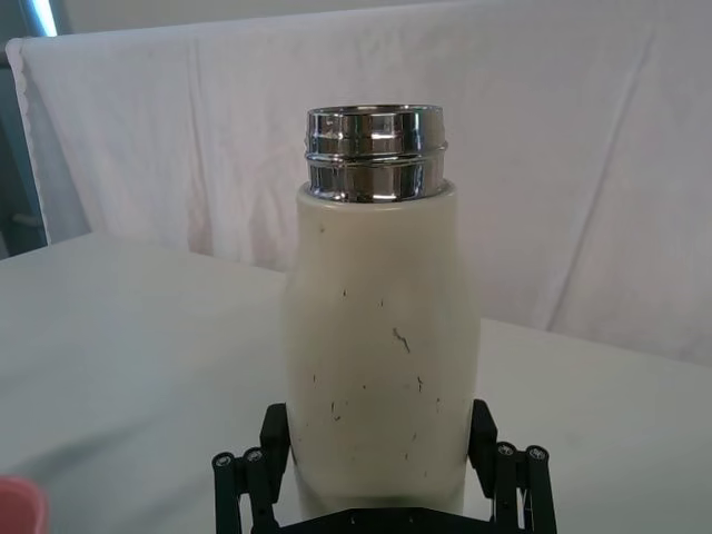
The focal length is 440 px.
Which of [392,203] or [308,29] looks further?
[308,29]

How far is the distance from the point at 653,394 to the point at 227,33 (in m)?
0.620

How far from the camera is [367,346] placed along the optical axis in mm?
122

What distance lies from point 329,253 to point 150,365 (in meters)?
0.343

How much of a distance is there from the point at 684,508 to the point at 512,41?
15.63 inches

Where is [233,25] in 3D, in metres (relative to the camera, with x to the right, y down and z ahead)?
(-0.164, -0.324, 0.564)

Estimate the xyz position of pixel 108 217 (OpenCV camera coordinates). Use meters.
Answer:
(-0.470, -0.106, 0.813)

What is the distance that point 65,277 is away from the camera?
1.903ft

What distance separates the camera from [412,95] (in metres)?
0.478

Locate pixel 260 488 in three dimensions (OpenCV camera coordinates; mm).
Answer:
(-32, 70, 142)

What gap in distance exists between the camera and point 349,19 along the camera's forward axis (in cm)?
49.0

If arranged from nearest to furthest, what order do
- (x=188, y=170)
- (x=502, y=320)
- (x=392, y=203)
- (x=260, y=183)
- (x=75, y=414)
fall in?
(x=392, y=203), (x=75, y=414), (x=502, y=320), (x=260, y=183), (x=188, y=170)

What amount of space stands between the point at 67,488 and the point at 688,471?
39.8 cm

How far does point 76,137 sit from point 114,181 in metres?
0.106

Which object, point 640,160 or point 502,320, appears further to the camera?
point 502,320

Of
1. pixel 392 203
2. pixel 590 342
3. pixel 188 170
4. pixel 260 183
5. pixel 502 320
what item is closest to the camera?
pixel 392 203

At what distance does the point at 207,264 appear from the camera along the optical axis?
616mm

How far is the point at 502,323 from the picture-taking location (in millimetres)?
466

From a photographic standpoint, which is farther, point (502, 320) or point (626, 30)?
point (502, 320)

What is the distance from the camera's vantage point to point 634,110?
1.270 ft

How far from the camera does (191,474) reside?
28.3 cm

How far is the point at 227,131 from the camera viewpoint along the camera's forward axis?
618mm

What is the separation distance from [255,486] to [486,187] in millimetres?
402
